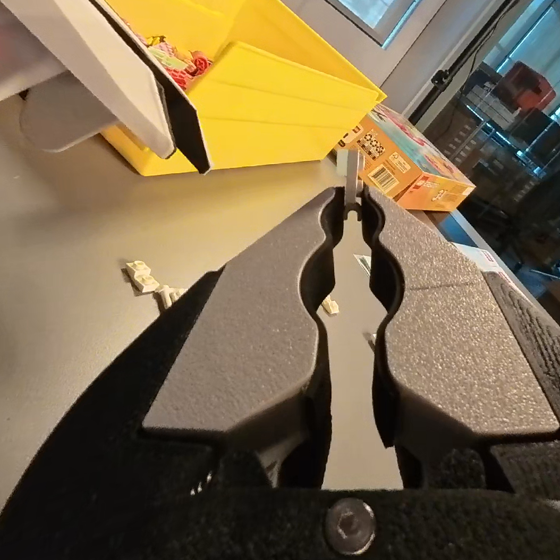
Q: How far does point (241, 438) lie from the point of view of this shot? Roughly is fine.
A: Seen from the camera, point (241, 438) lies at a depth of 3 in.
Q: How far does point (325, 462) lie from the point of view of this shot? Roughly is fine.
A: Seen from the camera, point (325, 462) lies at a depth of 8 in.
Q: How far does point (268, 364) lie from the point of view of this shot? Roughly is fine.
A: Seen from the camera, point (268, 364) lies at a depth of 3 in.
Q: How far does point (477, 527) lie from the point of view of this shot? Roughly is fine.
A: Seen from the camera, point (477, 527) lies at a depth of 2 in.
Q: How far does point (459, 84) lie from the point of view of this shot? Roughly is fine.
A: Seen from the camera, point (459, 84) lies at a depth of 130 in.
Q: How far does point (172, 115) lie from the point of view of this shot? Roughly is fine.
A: Seen from the camera, point (172, 115) lies at a depth of 7 in.
